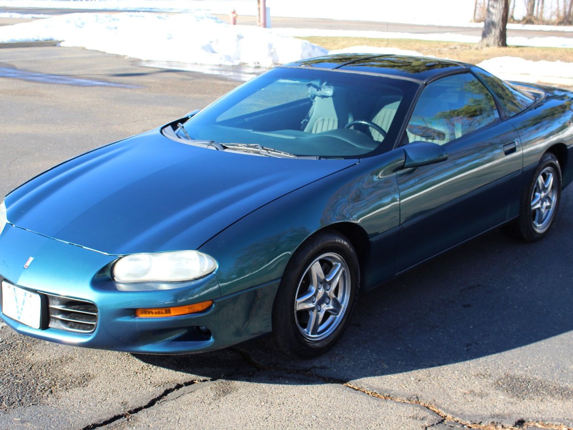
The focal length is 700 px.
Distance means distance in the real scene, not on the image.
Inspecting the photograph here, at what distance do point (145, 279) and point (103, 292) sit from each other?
0.19 meters

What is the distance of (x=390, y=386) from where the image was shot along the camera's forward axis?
11.2ft

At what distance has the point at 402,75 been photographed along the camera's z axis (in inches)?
180

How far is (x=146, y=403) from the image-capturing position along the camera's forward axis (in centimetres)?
322

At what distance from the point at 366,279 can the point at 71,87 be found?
9730 millimetres

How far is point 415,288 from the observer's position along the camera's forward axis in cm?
458

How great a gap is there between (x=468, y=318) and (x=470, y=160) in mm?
1033

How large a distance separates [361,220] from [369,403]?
0.97 m

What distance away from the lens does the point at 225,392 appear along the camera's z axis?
10.9ft

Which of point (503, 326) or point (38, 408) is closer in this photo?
point (38, 408)

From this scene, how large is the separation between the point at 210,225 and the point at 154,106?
24.8 feet

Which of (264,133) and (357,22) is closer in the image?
(264,133)

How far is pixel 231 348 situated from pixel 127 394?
0.64 m

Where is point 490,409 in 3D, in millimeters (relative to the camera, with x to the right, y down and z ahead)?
(951, 904, 3240)

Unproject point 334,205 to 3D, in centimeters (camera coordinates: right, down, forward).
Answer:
(25, -5, 358)

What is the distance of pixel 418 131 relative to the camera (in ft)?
14.2

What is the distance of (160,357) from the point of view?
11.9ft

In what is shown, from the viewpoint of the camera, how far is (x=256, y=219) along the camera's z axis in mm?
3312

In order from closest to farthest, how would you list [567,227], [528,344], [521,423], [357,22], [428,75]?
1. [521,423]
2. [528,344]
3. [428,75]
4. [567,227]
5. [357,22]

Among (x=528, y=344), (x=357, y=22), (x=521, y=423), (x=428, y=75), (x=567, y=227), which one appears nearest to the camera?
(x=521, y=423)

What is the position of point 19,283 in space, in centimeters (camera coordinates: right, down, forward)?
(-125, 32, 325)

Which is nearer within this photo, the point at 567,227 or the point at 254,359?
the point at 254,359

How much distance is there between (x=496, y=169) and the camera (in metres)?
4.72
